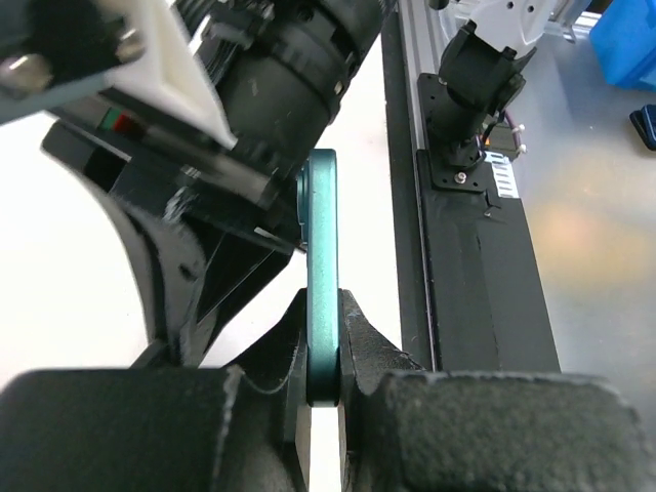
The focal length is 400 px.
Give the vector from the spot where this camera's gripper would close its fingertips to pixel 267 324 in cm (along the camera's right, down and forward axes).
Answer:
(-5.9, 5.1, 23.2)

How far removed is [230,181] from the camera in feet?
0.379

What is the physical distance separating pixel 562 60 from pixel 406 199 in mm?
432

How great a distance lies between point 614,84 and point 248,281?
2.434 ft

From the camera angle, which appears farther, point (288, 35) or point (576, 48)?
point (576, 48)

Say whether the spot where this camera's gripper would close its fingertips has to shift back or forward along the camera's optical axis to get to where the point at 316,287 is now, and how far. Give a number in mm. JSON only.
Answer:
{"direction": "back", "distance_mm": 48}

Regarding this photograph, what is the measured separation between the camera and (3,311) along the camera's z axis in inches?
13.64

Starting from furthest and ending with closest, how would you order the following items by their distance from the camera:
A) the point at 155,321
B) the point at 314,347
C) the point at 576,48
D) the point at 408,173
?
the point at 576,48 > the point at 408,173 > the point at 155,321 > the point at 314,347

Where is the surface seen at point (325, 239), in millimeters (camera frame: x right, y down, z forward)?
(-1, -3, 105)

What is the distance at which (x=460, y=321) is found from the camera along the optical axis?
16.26 inches

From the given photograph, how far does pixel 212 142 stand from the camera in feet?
0.364

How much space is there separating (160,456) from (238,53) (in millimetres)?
139

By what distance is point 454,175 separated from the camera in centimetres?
49.3

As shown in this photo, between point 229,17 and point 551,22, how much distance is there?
0.786 meters

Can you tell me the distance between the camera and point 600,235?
0.502 metres

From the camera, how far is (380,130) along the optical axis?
0.517 metres

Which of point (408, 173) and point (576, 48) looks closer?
point (408, 173)

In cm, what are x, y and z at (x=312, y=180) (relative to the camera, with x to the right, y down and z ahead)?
(-0.5, -2.0, 11.0)

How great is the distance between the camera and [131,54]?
84mm

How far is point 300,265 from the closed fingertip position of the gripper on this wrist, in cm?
26.6

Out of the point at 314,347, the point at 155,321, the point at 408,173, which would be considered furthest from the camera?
the point at 408,173

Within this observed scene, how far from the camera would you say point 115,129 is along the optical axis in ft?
0.379

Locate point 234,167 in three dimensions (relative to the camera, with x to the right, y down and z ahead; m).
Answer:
(-0.027, -0.024, 0.113)

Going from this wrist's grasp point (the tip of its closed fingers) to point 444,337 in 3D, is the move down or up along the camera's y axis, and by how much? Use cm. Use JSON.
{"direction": "down", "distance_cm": 6.8}

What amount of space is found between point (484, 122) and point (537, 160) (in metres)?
0.102

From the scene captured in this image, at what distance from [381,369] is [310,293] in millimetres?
32

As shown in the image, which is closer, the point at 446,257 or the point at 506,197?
the point at 446,257
